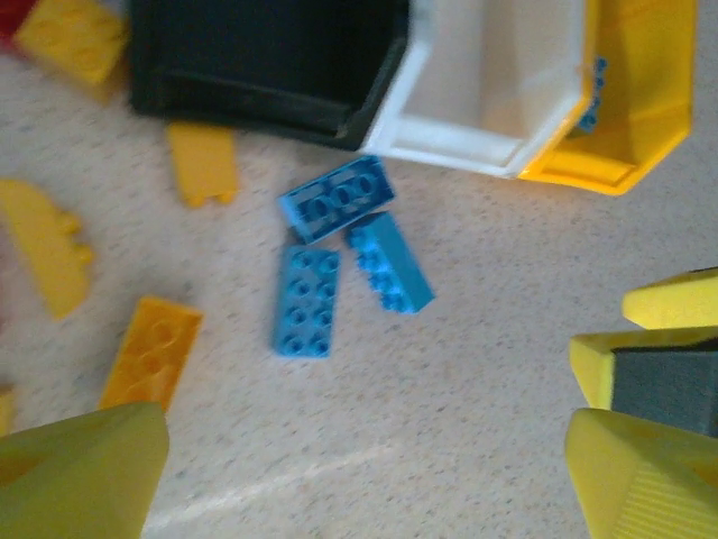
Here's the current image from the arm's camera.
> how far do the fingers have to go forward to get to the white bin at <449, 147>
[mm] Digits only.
208
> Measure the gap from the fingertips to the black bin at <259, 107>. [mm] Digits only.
177
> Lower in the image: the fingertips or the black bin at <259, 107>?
The fingertips
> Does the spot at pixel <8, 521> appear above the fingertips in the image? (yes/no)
No
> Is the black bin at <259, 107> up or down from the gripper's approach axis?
up
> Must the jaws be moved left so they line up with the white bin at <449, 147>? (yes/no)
No
